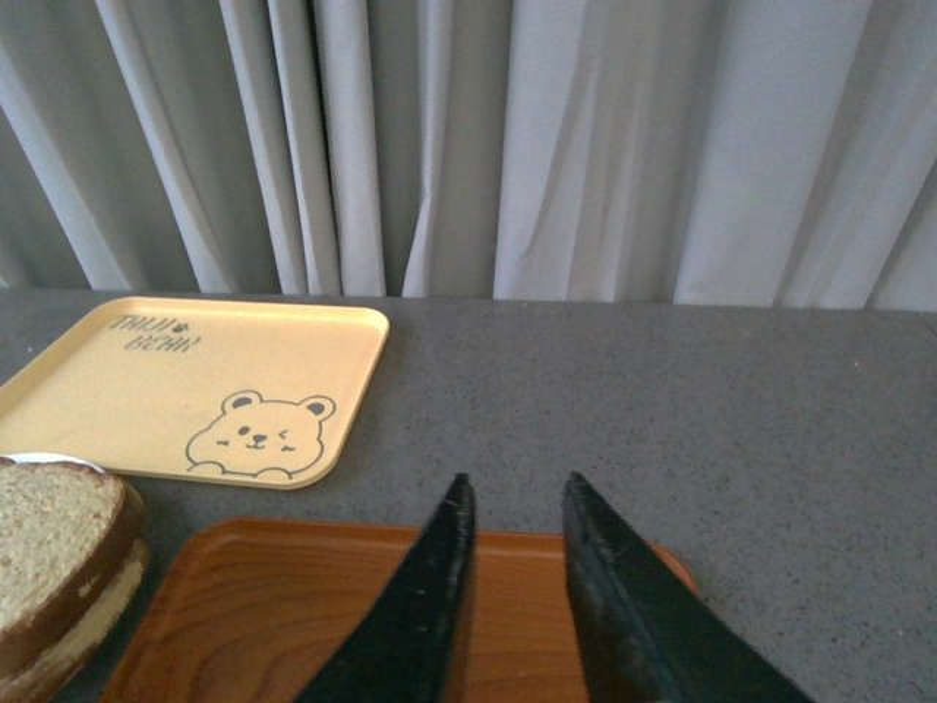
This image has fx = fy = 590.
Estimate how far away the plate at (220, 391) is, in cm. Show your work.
True size ≈ 30.5 cm
Edge pixels: (9, 381), (360, 400)
Apparent size = sqrt((360 - 9)^2 + (400 - 381)^2) = 352 px
Depth = focal length * true size / apparent size = 590 * 30.5 / 352 = 51.1 cm
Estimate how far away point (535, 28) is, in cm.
43.4
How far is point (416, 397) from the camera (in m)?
0.49
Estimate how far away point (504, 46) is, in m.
0.47
